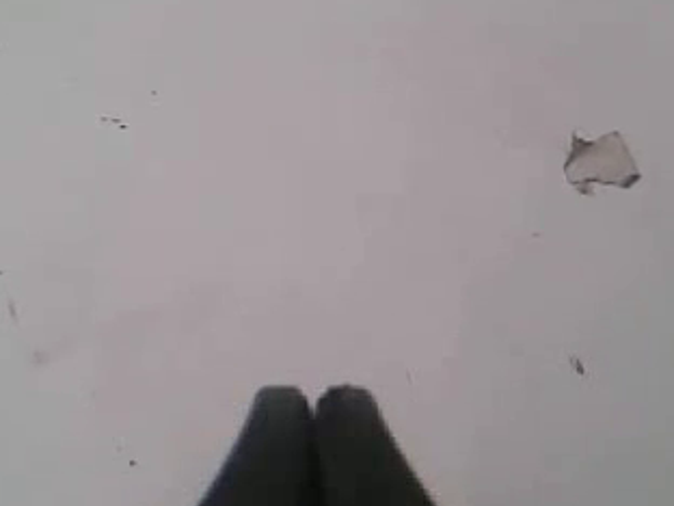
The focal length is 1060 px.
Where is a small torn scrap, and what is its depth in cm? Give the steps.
Position in the image: (597, 163)
Opposite edges: (564, 165), (633, 161)
Span in the image = sqrt((633 - 564)**2 + (165 - 161)**2) = 69 px
Actual span ~ 2.0 cm
Distance = focal length * actual span / span in the image = 1060 * 2.0 / 69 = 30.7 cm
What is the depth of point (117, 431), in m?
0.25
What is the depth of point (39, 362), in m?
0.26
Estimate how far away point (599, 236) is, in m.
0.28
